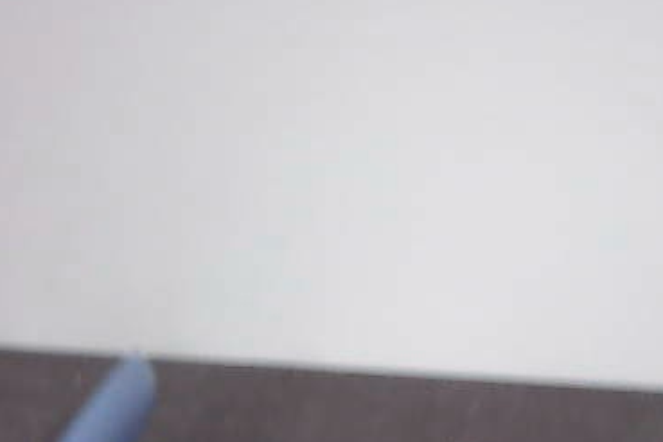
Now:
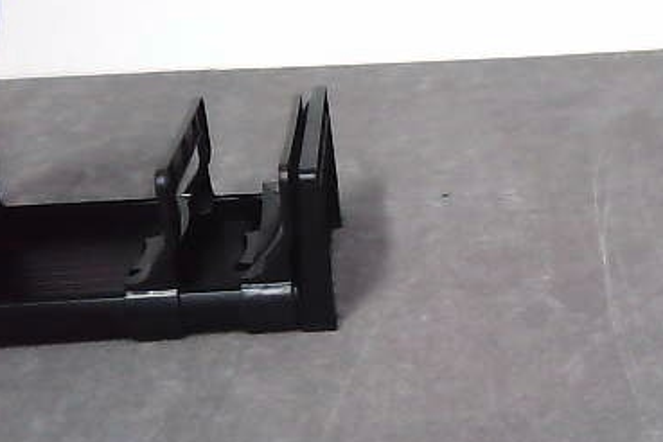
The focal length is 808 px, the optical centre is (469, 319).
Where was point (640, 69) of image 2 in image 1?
[661, 414]
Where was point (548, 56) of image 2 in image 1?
[584, 384]
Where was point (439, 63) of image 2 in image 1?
[488, 381]
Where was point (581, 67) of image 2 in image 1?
[610, 403]
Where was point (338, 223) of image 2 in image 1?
out of view
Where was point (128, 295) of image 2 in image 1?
out of view
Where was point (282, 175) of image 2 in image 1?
out of view
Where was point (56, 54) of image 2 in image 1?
[171, 340]
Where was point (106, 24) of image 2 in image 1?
[217, 323]
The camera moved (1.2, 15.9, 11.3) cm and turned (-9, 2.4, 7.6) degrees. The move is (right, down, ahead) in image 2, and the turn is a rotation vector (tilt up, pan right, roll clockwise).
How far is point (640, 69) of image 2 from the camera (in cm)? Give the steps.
Same point in image 1: (661, 414)
Lens distortion: small
With the camera's turn undone = (661, 414) rotated by (9, -2.4, -7.6) degrees = (627, 263)
Shift in y = 263 - 69 = 194 px
Pixels from centre = 263 - 319 = -56 px
Depth = (focal length · move down - pixels from centre · move ahead) / shift = (808 · 15.9 - (-56) · 11.3) / 194 = (12847.2 - (-632.8)) / 194 = 13480 / 194 = 69.5 cm
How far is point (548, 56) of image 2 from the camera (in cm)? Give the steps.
Same point in image 1: (584, 384)
Lens distortion: small
With the camera's turn undone = (584, 384) rotated by (9, -2.4, -7.6) degrees = (549, 244)
Shift in y = 244 - 56 = 188 px
Pixels from centre = 244 - 319 = -75 px
Depth = (focal length · move down - pixels from centre · move ahead) / shift = (808 · 15.9 - (-75) · 11.3) / 188 = (12847.2 - (-847.5)) / 188 = 13694.7 / 188 = 72.8 cm
